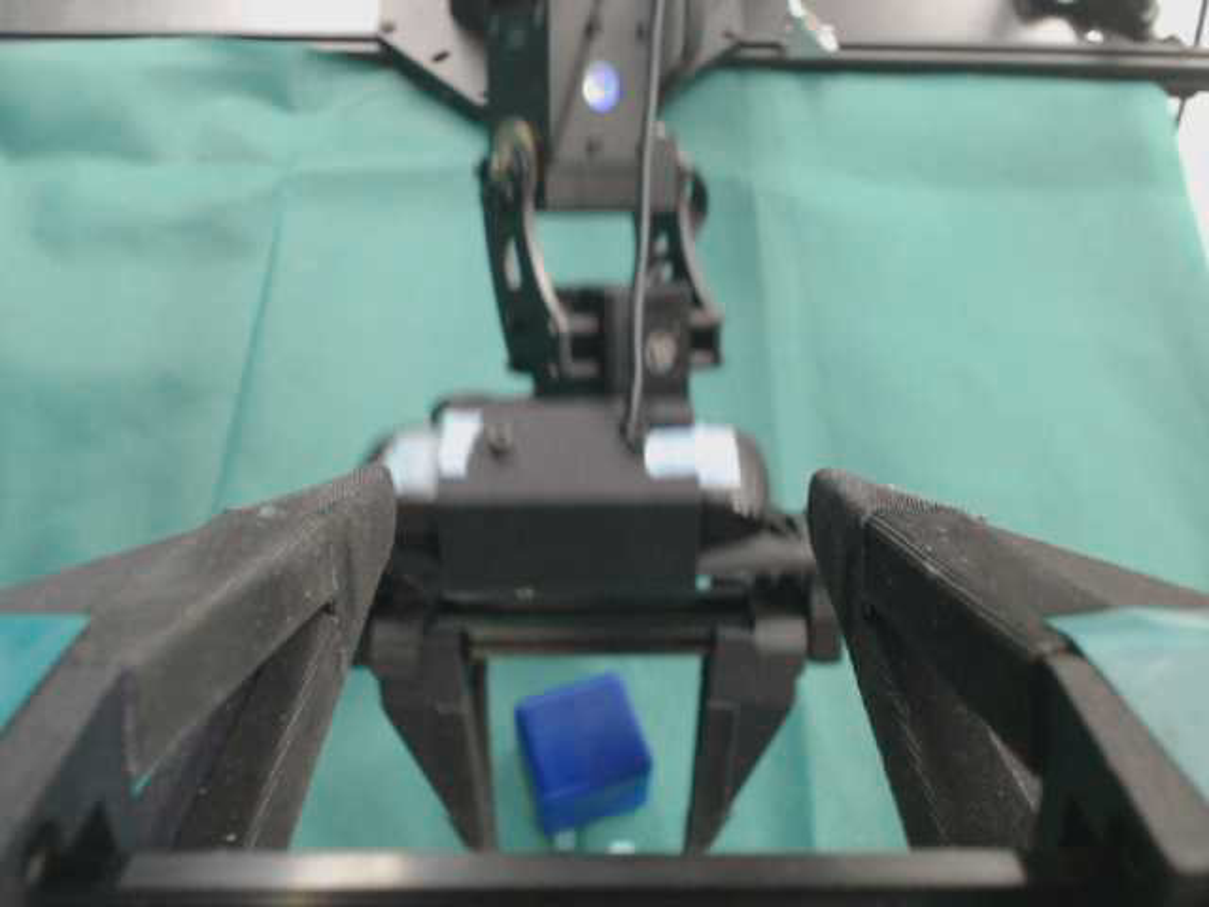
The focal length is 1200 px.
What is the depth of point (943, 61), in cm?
66.1
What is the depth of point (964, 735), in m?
0.13
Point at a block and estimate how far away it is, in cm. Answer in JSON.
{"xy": [582, 751], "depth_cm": 39.1}
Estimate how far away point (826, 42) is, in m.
0.65
